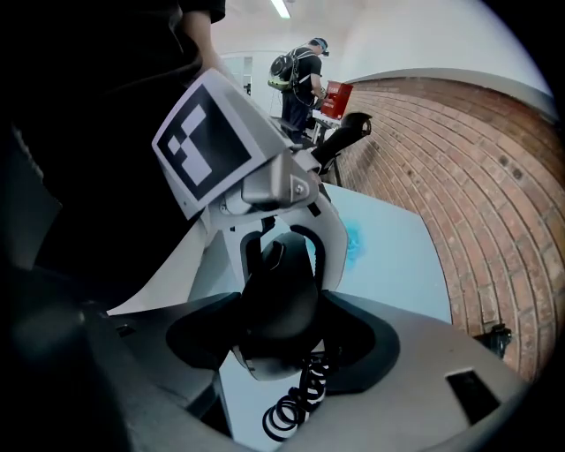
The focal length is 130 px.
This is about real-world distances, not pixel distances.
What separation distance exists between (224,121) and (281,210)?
0.08 m

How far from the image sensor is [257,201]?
85mm

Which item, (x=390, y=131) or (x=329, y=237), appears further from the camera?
(x=390, y=131)

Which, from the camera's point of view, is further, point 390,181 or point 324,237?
point 390,181

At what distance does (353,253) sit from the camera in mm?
296

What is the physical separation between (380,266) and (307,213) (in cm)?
32.6

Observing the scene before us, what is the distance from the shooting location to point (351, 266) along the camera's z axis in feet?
0.97

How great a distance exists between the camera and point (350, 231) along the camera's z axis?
298mm

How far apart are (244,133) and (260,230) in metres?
0.08

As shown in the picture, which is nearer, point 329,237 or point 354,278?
point 329,237

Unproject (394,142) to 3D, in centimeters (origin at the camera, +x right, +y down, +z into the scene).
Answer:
(77.6, -58.2, 67.5)

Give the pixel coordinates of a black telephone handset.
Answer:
[275,310]

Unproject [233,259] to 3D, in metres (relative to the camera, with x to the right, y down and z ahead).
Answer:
(-0.054, 0.036, 0.137)

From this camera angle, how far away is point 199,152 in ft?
0.24

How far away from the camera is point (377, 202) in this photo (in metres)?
0.46

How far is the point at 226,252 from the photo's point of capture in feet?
0.93

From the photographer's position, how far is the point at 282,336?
50mm

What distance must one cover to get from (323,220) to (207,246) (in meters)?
0.28
